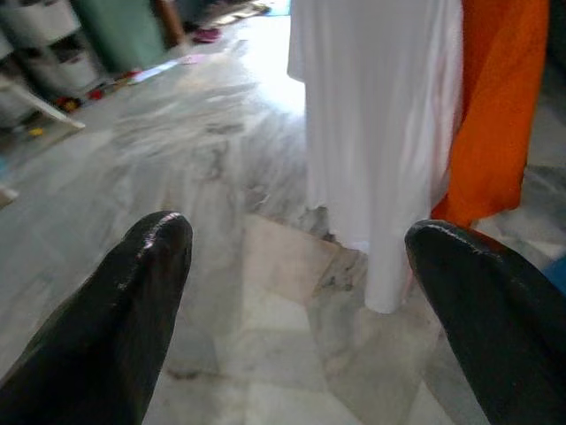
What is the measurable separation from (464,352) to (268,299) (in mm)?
913

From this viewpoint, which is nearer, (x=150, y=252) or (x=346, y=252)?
(x=150, y=252)

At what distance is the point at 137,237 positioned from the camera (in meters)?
0.079

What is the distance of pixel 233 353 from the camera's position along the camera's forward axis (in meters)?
0.888

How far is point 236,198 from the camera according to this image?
126.8cm

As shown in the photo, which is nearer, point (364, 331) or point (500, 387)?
point (500, 387)

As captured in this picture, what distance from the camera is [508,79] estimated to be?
14.35 inches

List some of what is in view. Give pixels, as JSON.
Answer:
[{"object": "white shirt", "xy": [381, 134]}]

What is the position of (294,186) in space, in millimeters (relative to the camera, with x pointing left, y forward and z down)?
(-27, 1261, -93)

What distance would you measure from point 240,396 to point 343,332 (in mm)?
280

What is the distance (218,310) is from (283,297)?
17.9cm

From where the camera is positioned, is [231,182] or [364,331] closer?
[364,331]

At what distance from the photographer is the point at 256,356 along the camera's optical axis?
874 mm

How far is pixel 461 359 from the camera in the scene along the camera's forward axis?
0.084 metres

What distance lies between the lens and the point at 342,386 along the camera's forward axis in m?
0.799

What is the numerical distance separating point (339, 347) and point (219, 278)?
39.3 cm

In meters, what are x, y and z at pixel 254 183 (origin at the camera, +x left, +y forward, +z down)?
(0.116, 1.308, -0.107)

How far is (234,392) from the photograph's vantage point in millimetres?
831
